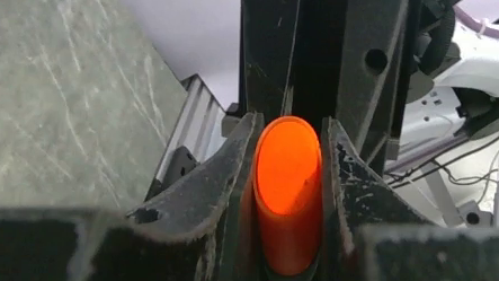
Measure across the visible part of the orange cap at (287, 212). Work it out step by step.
Real span ≈ 3.6 cm
Opposite edges: (285, 116), (289, 274)
Span in the image = √((289 - 285)² + (274 - 116)²) = 158 px
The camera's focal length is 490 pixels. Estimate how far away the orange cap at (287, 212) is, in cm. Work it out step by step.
Distance = focal length × real span / span in the image = 490 × 3.6 / 158 = 11.2 cm
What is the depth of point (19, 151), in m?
0.384
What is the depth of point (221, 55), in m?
0.783
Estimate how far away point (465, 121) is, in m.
0.529
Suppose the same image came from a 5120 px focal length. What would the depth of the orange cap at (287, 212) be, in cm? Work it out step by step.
Distance = focal length × real span / span in the image = 5120 × 3.6 / 158 = 116.7 cm
